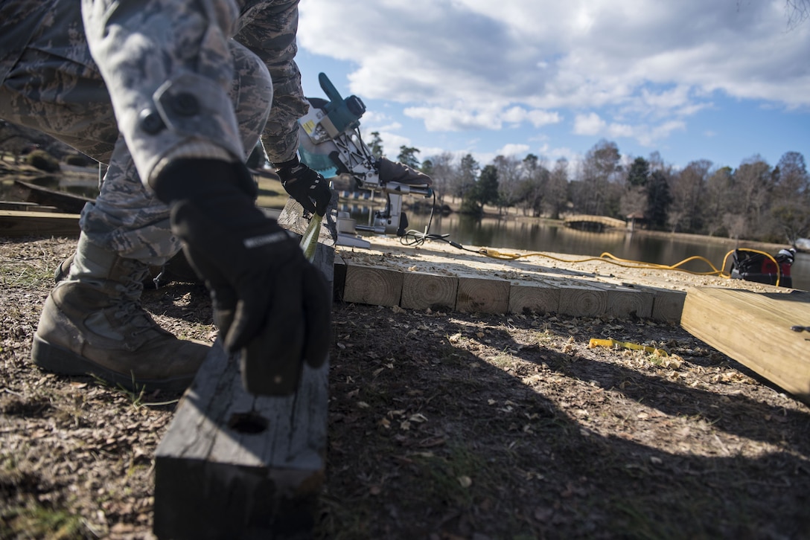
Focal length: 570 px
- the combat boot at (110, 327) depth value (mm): 833
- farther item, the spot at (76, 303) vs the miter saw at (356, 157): miter saw at (356, 157)
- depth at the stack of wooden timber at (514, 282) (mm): 1332
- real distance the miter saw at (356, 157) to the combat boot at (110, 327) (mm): 1420
